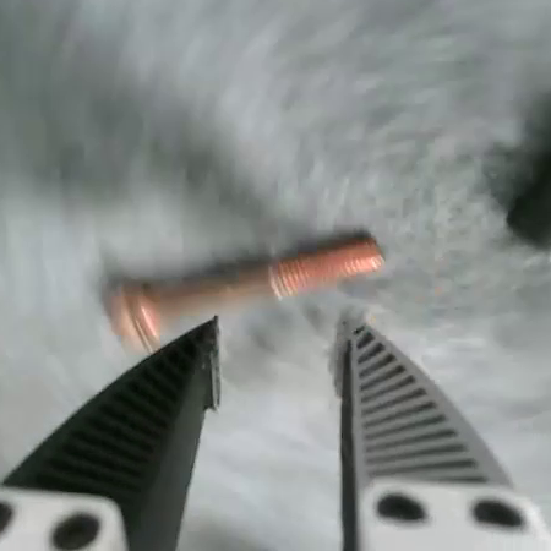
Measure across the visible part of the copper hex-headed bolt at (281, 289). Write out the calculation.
Physical size: about 7.6 cm
Endpoints: (111, 323), (377, 270)
Apparent size = sqrt((377 - 111)^2 + (323 - 270)^2) = 271 px
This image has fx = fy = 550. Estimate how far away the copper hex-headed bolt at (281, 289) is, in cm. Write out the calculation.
Depth = focal length * physical size / apparent size = 550 * 7.6 / 271 = 15.4 cm
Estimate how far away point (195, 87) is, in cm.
12.5
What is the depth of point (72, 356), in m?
0.17
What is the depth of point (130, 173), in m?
0.14
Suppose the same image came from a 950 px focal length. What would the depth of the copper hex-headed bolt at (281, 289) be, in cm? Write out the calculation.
Depth = focal length * physical size / apparent size = 950 * 7.6 / 271 = 26.6 cm
